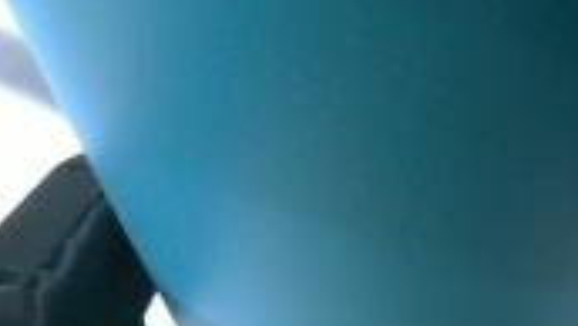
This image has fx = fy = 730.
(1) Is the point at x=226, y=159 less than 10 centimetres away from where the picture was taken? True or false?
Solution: true
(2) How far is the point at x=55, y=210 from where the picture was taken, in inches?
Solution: 3.2 inches
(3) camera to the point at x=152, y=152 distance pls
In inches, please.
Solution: 2.1 inches
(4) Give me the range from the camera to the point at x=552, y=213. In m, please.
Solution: 0.050 metres
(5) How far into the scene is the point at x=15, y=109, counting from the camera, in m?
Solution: 0.192 metres
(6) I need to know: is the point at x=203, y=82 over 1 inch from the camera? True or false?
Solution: true
